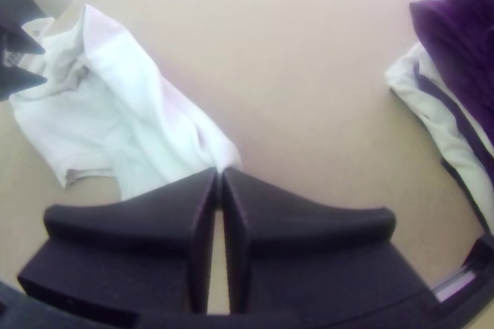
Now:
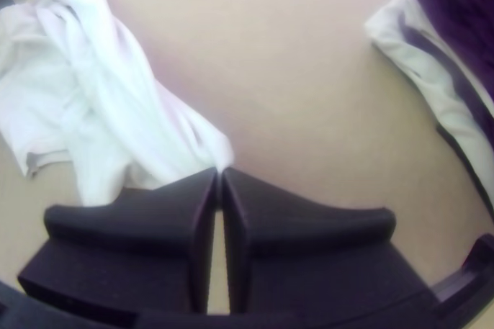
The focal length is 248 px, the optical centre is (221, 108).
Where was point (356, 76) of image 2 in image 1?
[375, 117]
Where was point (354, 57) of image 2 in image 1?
[374, 101]
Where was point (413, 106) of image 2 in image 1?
[422, 144]
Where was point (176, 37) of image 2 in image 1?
[220, 73]
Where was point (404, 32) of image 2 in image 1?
[418, 80]
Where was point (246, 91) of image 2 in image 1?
[282, 127]
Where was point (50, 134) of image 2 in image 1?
[93, 148]
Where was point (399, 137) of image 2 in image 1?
[408, 170]
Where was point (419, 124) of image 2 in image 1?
[426, 159]
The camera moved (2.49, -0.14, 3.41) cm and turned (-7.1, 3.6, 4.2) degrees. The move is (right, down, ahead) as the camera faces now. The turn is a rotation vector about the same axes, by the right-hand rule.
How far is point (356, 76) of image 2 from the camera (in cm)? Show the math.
Match in image 1: (375, 117)
Lens distortion: too large to triangulate
Depth by eye ≈ 19.4 cm
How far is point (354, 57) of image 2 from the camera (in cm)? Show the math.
Match in image 1: (374, 101)
Lens distortion: too large to triangulate
Depth by eye ≈ 20.1 cm
